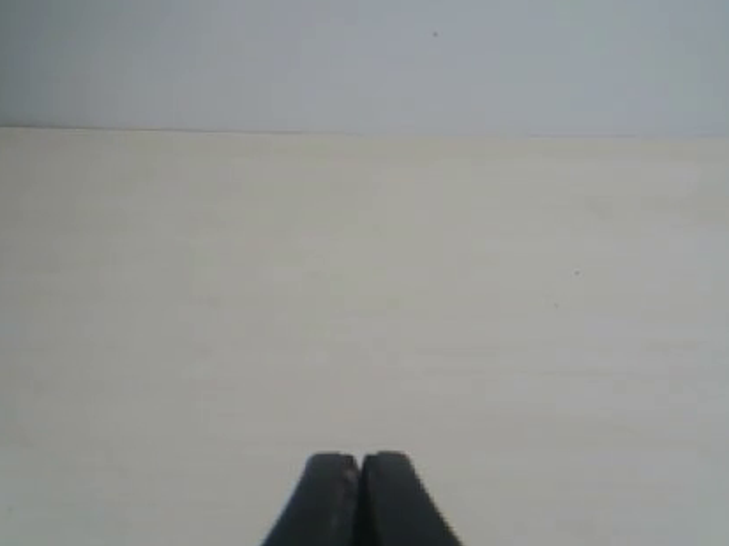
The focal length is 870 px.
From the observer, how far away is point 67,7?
633 mm

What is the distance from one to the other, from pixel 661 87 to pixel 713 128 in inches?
2.36

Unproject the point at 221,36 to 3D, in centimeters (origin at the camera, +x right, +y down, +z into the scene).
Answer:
(-10.6, -17.5, 64.6)

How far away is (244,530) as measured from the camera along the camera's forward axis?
34.8 cm

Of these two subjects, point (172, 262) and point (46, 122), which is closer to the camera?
point (172, 262)

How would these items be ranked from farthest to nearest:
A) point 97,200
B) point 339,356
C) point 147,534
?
point 97,200 → point 339,356 → point 147,534

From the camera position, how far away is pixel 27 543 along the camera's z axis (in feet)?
1.106

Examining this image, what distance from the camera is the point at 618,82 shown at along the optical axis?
67.6 centimetres

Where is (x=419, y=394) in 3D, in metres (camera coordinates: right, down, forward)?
(0.027, 0.059, 0.423)

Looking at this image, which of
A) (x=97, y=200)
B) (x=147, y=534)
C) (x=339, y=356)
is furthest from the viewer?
(x=97, y=200)

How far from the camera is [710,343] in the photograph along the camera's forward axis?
468 millimetres

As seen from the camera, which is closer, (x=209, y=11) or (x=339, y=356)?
(x=339, y=356)

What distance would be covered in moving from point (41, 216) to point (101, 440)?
0.720ft

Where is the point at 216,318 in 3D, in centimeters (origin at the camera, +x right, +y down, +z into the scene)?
(-8.0, 2.5, 46.8)

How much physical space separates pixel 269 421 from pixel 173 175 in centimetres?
26.6

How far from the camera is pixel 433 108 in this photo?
68.4cm

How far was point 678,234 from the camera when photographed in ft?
1.865

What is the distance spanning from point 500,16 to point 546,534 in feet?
1.362

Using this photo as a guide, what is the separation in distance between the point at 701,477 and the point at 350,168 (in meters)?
0.339

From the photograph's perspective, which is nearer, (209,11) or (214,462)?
(214,462)

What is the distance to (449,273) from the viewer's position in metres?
0.518

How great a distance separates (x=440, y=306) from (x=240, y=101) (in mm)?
279

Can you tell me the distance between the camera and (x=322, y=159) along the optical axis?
64.7cm
